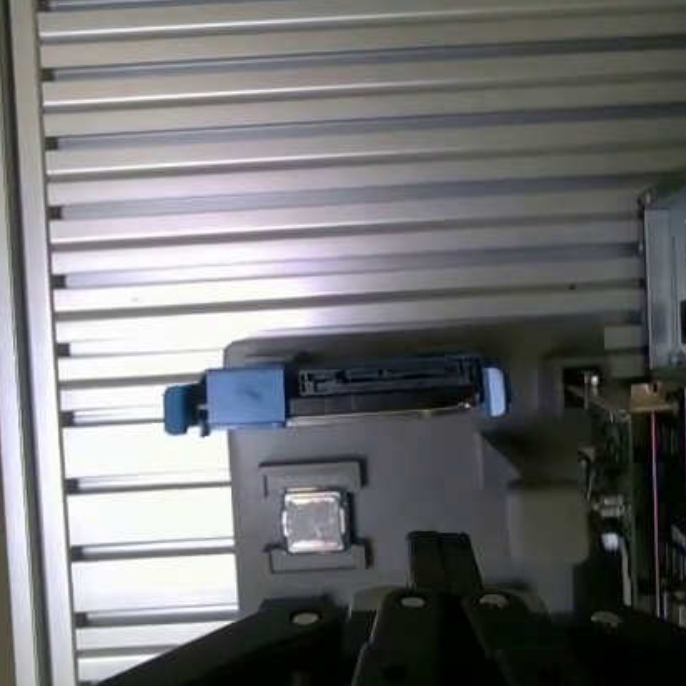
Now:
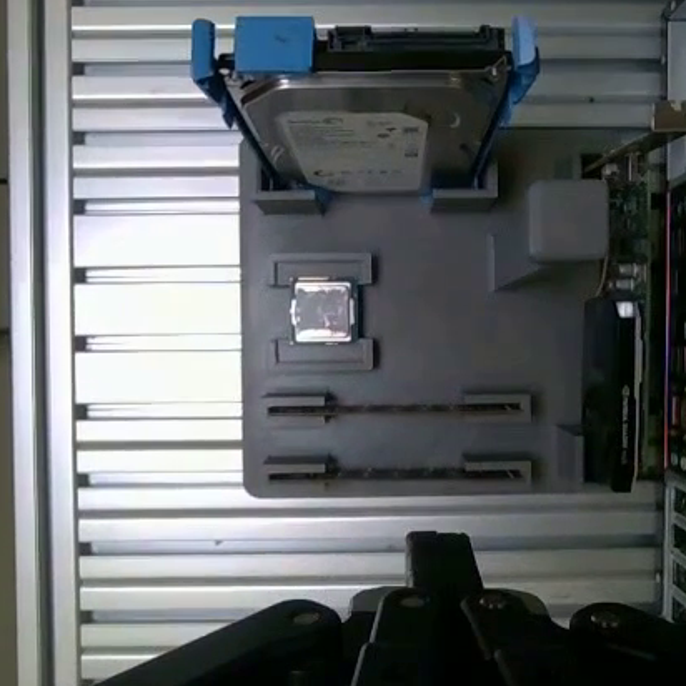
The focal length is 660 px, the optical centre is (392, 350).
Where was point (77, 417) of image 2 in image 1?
[78, 625]
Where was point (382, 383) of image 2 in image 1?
[376, 577]
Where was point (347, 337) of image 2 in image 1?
[339, 546]
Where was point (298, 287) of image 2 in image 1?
[288, 499]
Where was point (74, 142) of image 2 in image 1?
[59, 357]
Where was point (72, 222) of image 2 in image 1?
[61, 429]
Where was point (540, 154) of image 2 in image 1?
[522, 346]
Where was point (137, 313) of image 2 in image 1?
[131, 522]
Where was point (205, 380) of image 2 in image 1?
[202, 584]
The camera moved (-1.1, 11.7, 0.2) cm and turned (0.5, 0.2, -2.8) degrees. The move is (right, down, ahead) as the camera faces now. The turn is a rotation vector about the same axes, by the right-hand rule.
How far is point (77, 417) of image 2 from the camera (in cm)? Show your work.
Match in image 1: (78, 625)
Lens distortion: small
Corrected for the turn = (78, 625) rotated by (-0.5, -0.2, 2.8) degrees = (61, 616)
Parallax in y = 616 - 417 = 199 px
Pixels from centre = 616 - 350 = 266 px
Depth = (focal length · move down - pixels from centre · move ahead) / parallax = (660 · 11.7 - 266 · 0.2) / 199 = (7722 - 53.2) / 199 = 7668.8 / 199 = 38.5 cm
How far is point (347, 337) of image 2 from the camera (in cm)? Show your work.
Match in image 1: (339, 546)
Lens distortion: small
Corrected for the turn = (339, 546) rotated by (-0.5, -0.2, 2.8) degrees = (327, 549)
Parallax in y = 549 - 337 = 212 px
Pixels from centre = 549 - 350 = 199 px
Depth = (focal length · move down - pixels from centre · move ahead) / parallax = (660 · 11.7 - 199 · 0.2) / 212 = (7722 - 39.8) / 212 = 7682.2 / 212 = 36.2 cm
